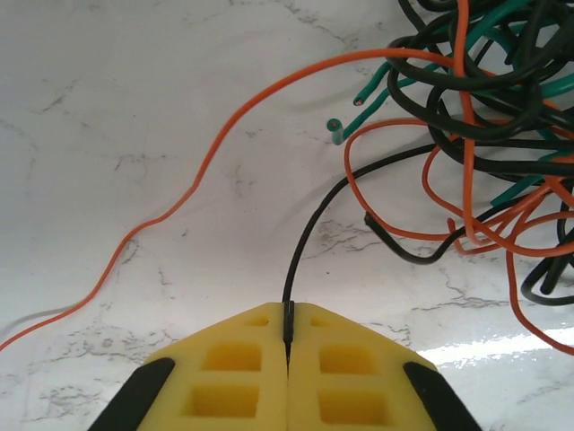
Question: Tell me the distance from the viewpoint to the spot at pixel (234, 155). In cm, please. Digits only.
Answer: 13.9

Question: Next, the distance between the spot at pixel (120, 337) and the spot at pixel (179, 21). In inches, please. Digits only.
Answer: 5.3

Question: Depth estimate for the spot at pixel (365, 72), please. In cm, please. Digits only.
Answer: 12.8

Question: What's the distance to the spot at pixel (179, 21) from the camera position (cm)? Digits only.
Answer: 13.7

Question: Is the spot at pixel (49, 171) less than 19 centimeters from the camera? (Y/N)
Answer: Y.

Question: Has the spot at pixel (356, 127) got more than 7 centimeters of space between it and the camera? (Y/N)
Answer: Y.

